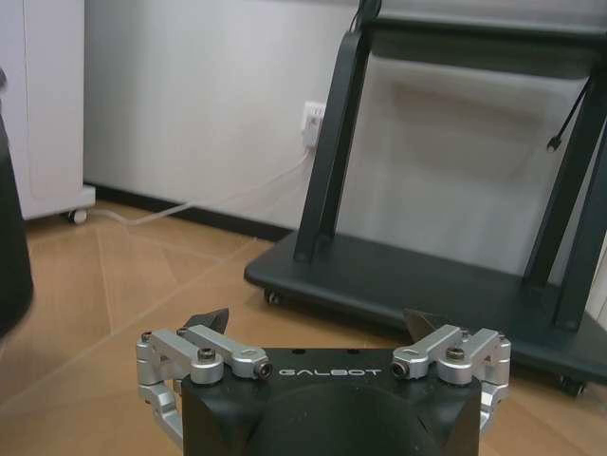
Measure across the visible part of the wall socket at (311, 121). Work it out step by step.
Physical span ≈ 13.1 cm
Opposite edges: (308, 148), (315, 102)
Apparent span = √((315 - 308)² + (148 - 102)²) = 47 px
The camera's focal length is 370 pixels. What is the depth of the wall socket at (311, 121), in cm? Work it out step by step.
Depth = focal length × physical span / apparent span = 370 × 13.1 / 47 = 103.1 cm
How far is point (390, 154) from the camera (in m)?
1.039
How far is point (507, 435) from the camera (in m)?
0.525
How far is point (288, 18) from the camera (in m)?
1.030
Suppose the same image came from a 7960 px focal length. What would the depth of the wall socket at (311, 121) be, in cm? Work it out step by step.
Depth = focal length × physical span / apparent span = 7960 × 13.1 / 47 = 2218.6 cm
